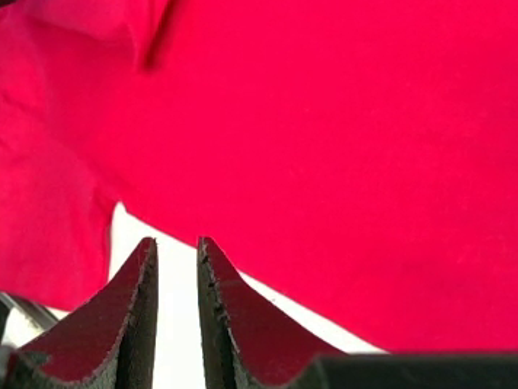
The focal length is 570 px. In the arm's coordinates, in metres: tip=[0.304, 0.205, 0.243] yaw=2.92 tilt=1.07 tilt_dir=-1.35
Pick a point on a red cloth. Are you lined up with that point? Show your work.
Red cloth: pixel (326, 38)
Where the gripper would land if it went straight down: (431, 208)
Error right in the picture ≈ -0.061 m
Error up in the picture ≈ 0.108 m
Picture right, in the arm's axes = (cos(yaw), sin(yaw)) = (cos(2.92), sin(2.92)) = (-0.976, 0.220)
Picture up, in the arm's axes = (-sin(yaw), cos(yaw)) = (-0.220, -0.976)
Move = error right × picture right + error up × picture up = -0.061 × (-0.976, 0.220) + 0.108 × (-0.220, -0.976) = (0.036, -0.119) m
New position = tip + move = (0.304, 0.205) + (0.036, -0.119) = (0.340, 0.086) m
Distance to move = √(0.036² + (-0.119)²) = 0.124 m
Lined up (within 0.02 m)? 0.124 ≥ 0.02, so no
